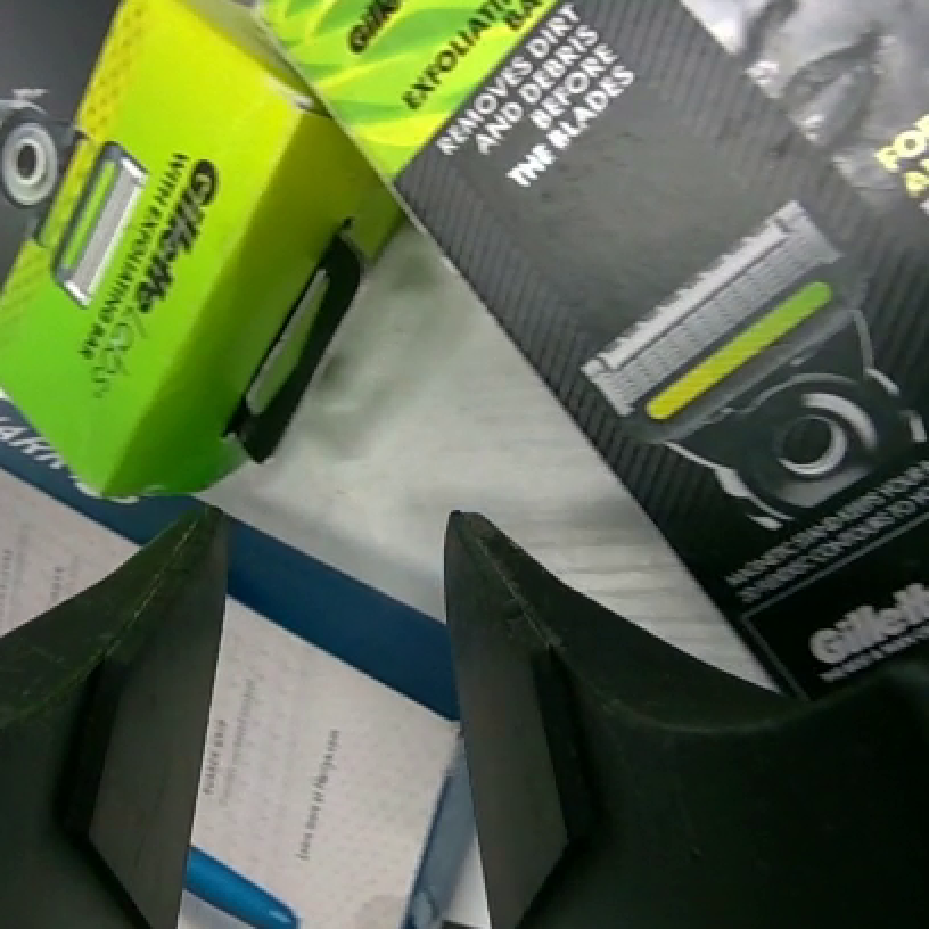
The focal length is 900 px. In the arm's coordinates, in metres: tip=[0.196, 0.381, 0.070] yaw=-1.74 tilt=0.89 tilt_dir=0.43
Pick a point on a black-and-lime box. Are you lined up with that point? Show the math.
Black-and-lime box: pixel (729, 124)
Spot straight below the gripper: (487, 450)
Gap right in the image ≈ 0.057 m
Gap up in the image ≈ 0.062 m
Image right, in the arm's axes = (cos(yaw), sin(yaw)) = (cos(-1.74), sin(-1.74)) = (-0.168, -0.986)
Image up, in the arm's axes = (-sin(yaw), cos(yaw)) = (0.986, -0.168)
Move = gap right × image right + gap up × image up = 0.057 × (-0.168, -0.986) + 0.062 × (0.986, -0.168) = (0.052, -0.067) m
Goal = tip + move = (0.196, 0.381) + (0.052, -0.067) = (0.248, 0.314) m
Length of the move = √(0.052² + (-0.067)²) = 0.085 m
Lined up (within 0.02 m)? 0.085 ≥ 0.02, so no
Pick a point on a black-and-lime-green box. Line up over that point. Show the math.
Black-and-lime-green box: pixel (39, 96)
Spot straight below the gripper: (487, 450)
Gap right in the image ≈ -0.080 m
Gap up in the image ≈ 0.077 m
Image right, in the arm's axes = (cos(yaw), sin(yaw)) = (cos(-1.74), sin(-1.74)) = (-0.168, -0.986)
Image up, in the arm's axes = (-sin(yaw), cos(yaw)) = (0.986, -0.168)
Move = gap right × image right + gap up × image up = -0.080 × (-0.168, -0.986) + 0.077 × (0.986, -0.168) = (0.089, 0.066) m
Goal = tip + move = (0.196, 0.381) + (0.089, 0.066) = (0.285, 0.447) m
Length of the move = √(0.089² + 0.066²) = 0.111 m
Lined up before moving (within 0.02 m)? 0.111 ≥ 0.02, so no
